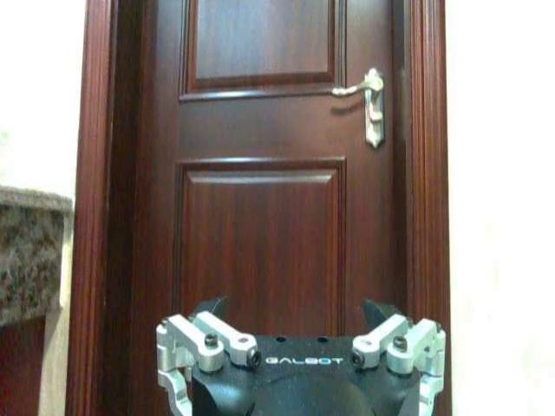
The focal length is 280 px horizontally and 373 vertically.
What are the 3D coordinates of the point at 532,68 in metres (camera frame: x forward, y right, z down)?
(0.558, 0.496, -0.212)

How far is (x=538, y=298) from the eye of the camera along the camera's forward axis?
53.0 cm

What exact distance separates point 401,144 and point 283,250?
32.9 cm

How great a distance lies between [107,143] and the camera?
0.67 m

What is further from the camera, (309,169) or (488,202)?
(309,169)

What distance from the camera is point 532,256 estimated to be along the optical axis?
1.761 ft

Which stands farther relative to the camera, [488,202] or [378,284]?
[378,284]

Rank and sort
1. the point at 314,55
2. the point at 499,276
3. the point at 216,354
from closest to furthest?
the point at 216,354 < the point at 499,276 < the point at 314,55

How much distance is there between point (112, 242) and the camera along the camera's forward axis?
676 millimetres

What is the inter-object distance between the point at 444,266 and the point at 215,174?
0.54m

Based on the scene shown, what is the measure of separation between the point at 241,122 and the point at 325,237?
31.1 centimetres

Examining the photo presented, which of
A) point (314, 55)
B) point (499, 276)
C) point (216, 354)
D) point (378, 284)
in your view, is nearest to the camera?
point (216, 354)

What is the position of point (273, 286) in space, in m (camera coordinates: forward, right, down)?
(0.699, -0.021, 0.140)

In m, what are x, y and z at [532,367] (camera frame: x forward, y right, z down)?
(0.524, 0.467, 0.218)

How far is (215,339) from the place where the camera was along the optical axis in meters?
0.14

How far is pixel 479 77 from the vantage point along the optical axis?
0.57 metres

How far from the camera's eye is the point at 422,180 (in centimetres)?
55.7

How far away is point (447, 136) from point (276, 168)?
377 mm

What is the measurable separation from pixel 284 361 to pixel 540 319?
2.087 feet

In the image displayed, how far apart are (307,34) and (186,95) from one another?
13.49 inches

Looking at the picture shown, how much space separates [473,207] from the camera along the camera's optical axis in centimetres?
55.7

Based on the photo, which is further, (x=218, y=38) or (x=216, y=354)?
(x=218, y=38)

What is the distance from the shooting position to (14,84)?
0.74 m
